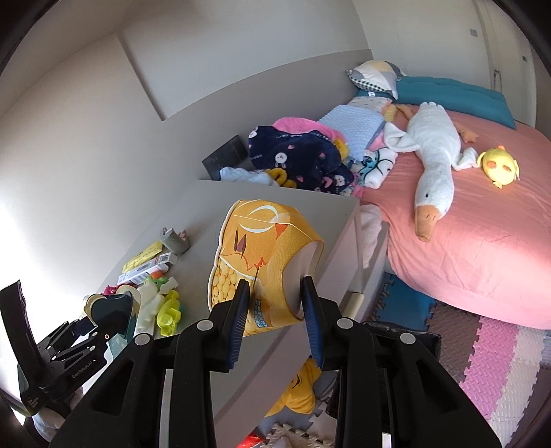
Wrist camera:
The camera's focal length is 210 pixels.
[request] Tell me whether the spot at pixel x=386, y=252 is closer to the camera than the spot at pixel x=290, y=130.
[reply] no
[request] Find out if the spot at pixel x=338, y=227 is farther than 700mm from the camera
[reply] no
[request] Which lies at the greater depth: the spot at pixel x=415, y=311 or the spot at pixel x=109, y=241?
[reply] the spot at pixel x=415, y=311
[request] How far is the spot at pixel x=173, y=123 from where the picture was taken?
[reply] about 500mm
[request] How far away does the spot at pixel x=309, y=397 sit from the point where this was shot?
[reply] about 659mm
